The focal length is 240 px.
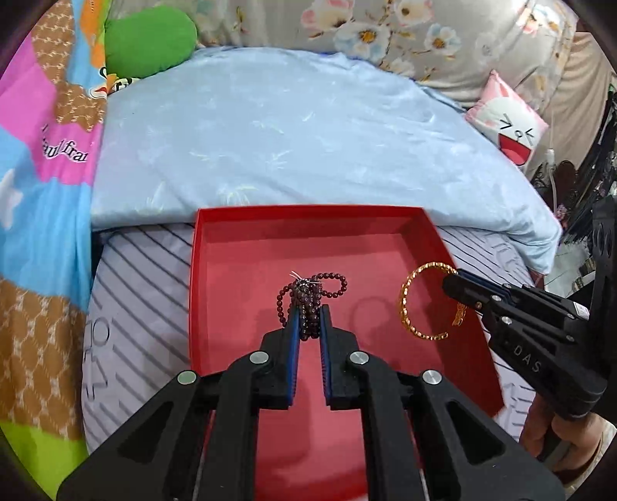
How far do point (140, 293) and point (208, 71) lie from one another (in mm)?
572

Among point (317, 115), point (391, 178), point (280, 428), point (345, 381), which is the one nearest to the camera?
point (345, 381)

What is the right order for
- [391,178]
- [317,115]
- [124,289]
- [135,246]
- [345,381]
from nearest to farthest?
[345,381] < [124,289] < [135,246] < [391,178] < [317,115]

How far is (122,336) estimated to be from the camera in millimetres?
152

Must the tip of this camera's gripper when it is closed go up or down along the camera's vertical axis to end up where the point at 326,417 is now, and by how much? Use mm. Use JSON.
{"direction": "down", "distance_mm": 99}

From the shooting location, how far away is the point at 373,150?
1.070 ft

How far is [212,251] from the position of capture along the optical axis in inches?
8.57

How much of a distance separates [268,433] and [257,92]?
51.1 cm

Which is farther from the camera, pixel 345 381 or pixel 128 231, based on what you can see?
pixel 128 231

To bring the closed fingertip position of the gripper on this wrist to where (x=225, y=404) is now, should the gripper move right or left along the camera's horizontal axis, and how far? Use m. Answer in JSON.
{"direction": "left", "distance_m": 0.022}

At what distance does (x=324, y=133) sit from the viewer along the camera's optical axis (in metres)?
0.323

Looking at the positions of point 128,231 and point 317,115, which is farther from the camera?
point 317,115

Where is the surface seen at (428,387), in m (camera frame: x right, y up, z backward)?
(0.036, -0.041, -0.055)

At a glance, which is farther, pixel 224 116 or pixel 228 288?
pixel 224 116

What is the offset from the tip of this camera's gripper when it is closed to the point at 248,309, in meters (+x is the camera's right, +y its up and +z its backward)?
(-0.052, -0.017, -0.066)

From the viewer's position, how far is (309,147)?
11.52 inches

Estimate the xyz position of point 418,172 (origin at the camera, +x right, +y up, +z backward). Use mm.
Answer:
(167, 118, -320)

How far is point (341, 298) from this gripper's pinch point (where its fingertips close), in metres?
0.094

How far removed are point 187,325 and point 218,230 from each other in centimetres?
9.1

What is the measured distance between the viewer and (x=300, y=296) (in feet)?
0.409

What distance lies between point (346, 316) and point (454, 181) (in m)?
0.311

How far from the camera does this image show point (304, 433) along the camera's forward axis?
144 millimetres

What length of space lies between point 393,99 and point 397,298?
0.603 metres

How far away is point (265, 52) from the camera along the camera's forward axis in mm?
593

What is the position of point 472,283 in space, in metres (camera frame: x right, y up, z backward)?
(0.113, -0.023, -0.134)

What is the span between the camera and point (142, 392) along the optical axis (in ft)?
0.430

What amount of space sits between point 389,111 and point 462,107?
26.55 inches
